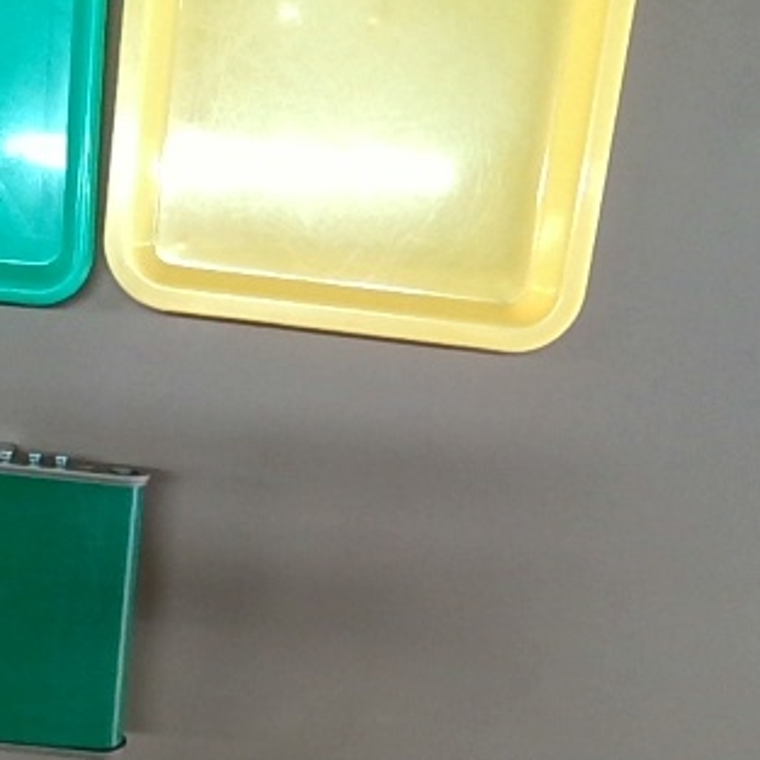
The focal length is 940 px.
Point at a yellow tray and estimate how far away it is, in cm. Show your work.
Location: (375, 54)
Edge pixels: (119, 66), (615, 109)
Size in pixels = sqrt((615 - 119)^2 + (109 - 66)^2) = 498 px
Real size ≈ 26.6 cm
Distance = focal length * real size / size in pixels = 940 * 26.6 / 498 = 50.2 cm
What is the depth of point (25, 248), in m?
0.534
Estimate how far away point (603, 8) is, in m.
0.499
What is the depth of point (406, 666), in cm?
58.2
